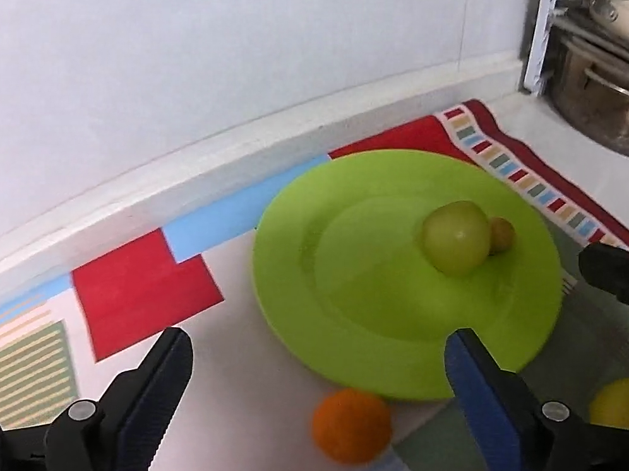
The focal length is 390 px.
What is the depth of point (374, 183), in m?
0.32
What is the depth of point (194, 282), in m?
0.27
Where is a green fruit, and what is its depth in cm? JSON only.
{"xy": [454, 232], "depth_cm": 23.3}
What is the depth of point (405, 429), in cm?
19.3
